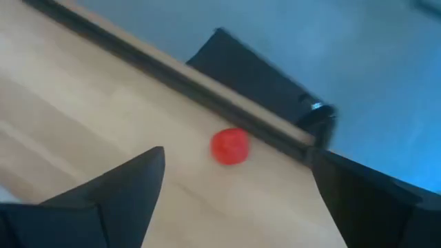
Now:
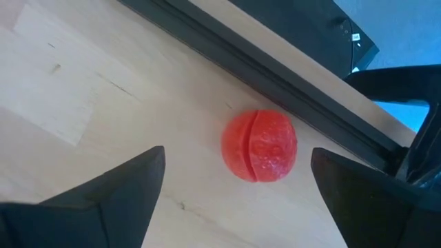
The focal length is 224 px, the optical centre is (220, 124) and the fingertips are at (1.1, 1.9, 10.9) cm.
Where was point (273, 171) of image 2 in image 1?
[235, 159]
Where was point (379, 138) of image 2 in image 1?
[294, 141]
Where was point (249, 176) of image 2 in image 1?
[223, 162]
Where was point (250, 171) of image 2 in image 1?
[224, 160]
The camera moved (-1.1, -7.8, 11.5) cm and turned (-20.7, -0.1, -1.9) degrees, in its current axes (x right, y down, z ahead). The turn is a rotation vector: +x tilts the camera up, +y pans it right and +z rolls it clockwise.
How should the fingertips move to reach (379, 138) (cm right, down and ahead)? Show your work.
Same point in image 1: (294, 141)
Lens distortion: small
Corrected for the turn = (294, 141) rotated by (20.7, 0.1, 1.9) degrees = (298, 61)
Parallax in x = 298 − 379 = -81 px
Pixels from centre = 298 − 220 = 78 px
Depth = (focal length × move right − pixels from centre × move ahead) / parallax = (224 × (-1.1) − 78 × 11.5) / (-81) = (-246.4 − 897) / (-81) = -1143.4 / (-81) = 14.1 cm
Right of the camera = (x − centre x) × depth / focal length = (379 − 220) × 14.1 / 224 = 10.0 cm
Down from the camera = (y − centre y) × depth / focal length = (138 − 124) × 14.1 / 224 = 0.9 cm
Offset = (right, down, depth) − fingertips = (10.0, 0.9, 14.1) − (1.1, 1.9, 10.9) = (8.9, -1.0, 3.2) cm
If I closed now, would that point be between the fingertips? no
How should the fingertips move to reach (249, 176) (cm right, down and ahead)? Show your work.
Same point in image 1: (223, 162)
Lens distortion: small
Corrected for the turn = (223, 162) rotated by (20.7, 0.1, 1.9) degrees = (224, 80)
Parallax in y = 80 − 176 = -96 px
Pixels from centre = 80 − 124 = -44 px
Depth = (focal length × move down − pixels from centre × move ahead) / parallax = (224 × (-7.8) − (-44) × 11.5) / (-96) = (-1747.2 − (-506)) / (-96) = -1241.2 / (-96) = 12.9 cm
Right of the camera = (x − centre x) × depth / focal length = (249 − 220) × 12.9 / 224 = 1.7 cm
Down from the camera = (y − centre y) × depth / focal length = (176 − 124) × 12.9 / 224 = 3.0 cm
Offset = (right, down, depth) − fingertips = (1.7, 3.0, 12.9) − (1.1, 1.9, 10.9) = (0.6, 1.1, 2.0) cm
If I closed now, would that point be between the fingertips? maybe
